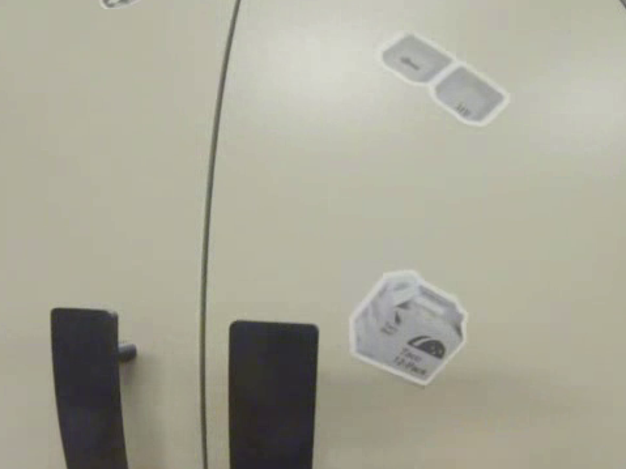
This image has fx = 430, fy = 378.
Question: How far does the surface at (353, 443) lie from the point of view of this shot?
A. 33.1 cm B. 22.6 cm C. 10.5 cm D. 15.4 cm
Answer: D.

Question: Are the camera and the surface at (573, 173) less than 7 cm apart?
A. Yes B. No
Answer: B.

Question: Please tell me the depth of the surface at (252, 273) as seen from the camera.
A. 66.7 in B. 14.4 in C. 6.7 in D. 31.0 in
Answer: C.

